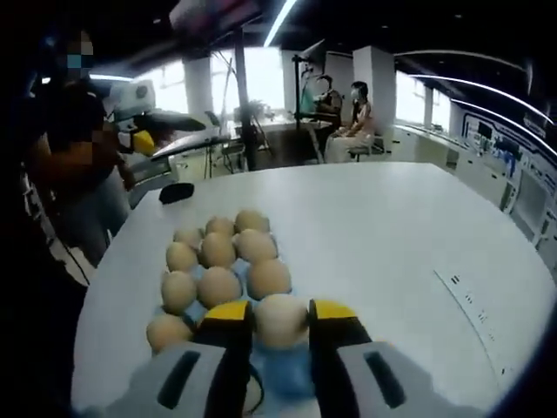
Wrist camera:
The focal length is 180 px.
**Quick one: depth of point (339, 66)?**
3.28 metres

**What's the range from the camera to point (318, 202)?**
0.36 metres

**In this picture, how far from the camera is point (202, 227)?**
0.31 metres

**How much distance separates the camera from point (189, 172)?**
2.85 metres

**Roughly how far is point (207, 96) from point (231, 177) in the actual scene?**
4.14 metres

